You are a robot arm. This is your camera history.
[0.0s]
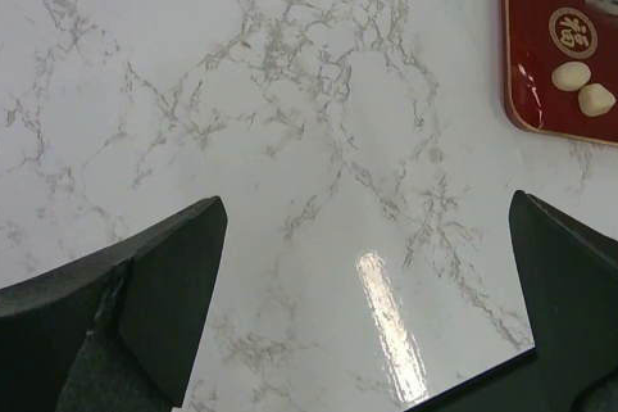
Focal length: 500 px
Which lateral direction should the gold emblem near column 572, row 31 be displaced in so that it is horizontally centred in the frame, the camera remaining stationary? left
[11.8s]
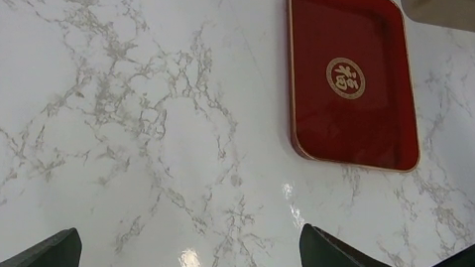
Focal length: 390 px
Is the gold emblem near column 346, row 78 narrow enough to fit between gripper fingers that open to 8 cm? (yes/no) yes
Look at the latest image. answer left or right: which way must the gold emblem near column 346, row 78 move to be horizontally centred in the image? left
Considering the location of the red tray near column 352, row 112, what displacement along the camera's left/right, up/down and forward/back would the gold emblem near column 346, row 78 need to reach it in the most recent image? 0.3 cm right, then 4.3 cm down, then 1.0 cm back
